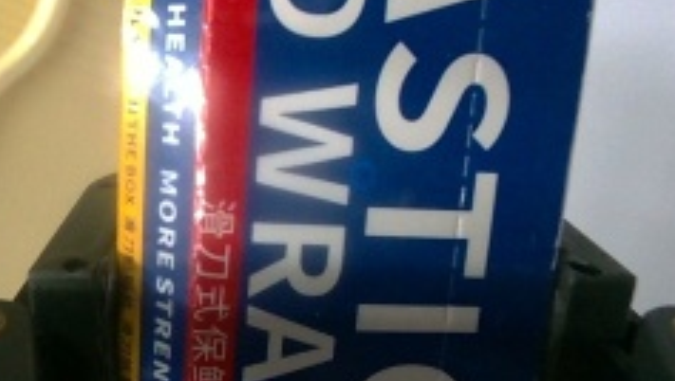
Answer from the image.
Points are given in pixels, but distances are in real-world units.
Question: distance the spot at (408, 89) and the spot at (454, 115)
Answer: 0.006 meters

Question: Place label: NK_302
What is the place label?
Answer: The place label is NK_302.

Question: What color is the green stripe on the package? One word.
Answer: Red

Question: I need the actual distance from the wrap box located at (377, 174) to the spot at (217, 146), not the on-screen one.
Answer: 0.018 meters

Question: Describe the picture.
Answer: A blue, red and yellow plastic wrap box with white lettering is seen close up between the dark jaws of a gripper.

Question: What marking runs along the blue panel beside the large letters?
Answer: A thin dashed line

